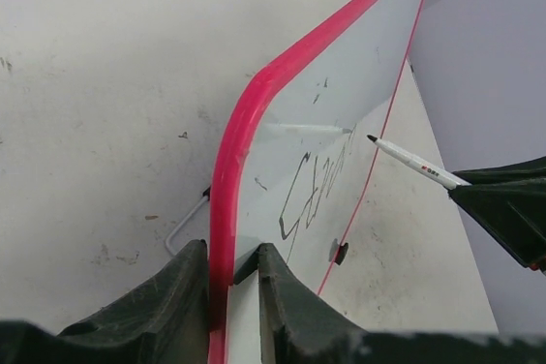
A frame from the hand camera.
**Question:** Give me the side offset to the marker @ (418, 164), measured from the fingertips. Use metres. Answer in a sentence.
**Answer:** The horizontal offset in the image from the tool tip to the marker @ (418, 164) is 0.128 m right.

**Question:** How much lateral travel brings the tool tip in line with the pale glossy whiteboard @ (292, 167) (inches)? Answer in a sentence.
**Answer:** Laterally, the pale glossy whiteboard @ (292, 167) lies away from the gripper tips by 0.9 in right.

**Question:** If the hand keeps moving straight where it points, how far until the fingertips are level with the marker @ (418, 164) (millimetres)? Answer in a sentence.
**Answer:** The along-axis distance from the fingertips to the marker @ (418, 164) works out to 133 mm.

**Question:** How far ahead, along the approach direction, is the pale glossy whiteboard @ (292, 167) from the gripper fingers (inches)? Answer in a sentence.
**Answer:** The along-axis distance from the fingertips to the pale glossy whiteboard @ (292, 167) works out to 1.2 in.

